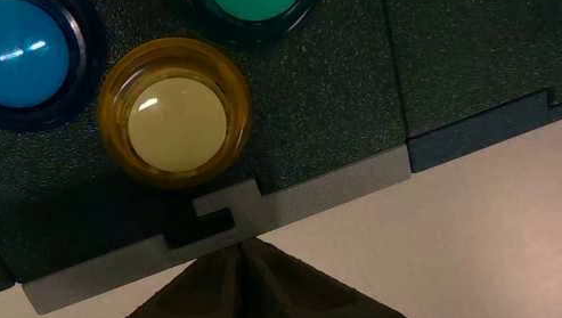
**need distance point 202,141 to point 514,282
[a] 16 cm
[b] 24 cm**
[b] 24 cm

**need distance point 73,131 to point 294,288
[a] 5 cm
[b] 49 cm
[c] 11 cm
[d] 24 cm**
[a] 5 cm

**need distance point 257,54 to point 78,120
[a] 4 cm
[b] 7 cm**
[a] 4 cm

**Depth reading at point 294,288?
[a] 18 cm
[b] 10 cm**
[b] 10 cm

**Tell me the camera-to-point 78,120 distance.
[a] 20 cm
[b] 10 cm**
[b] 10 cm

